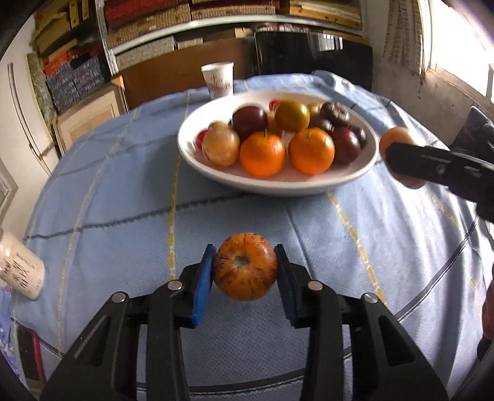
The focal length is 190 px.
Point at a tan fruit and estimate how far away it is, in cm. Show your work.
Pixel: (221, 148)
Edge pixels: (206, 159), (234, 131)
Apparent span = √((234 - 206)² + (159 - 131)²) = 40 px
Actual span ≈ 3.9 cm
Depth = focal length · actual span / apparent span = 190 · 3.9 / 40 = 18.5 cm
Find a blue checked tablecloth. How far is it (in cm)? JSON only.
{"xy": [108, 191], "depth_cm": 21.8}
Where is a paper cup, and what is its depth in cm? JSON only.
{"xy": [218, 80], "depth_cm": 34.5}
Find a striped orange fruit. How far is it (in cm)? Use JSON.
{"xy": [245, 267], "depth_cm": 9.9}
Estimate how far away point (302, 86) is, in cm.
43.9
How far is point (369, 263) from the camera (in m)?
0.130
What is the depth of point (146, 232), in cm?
16.9
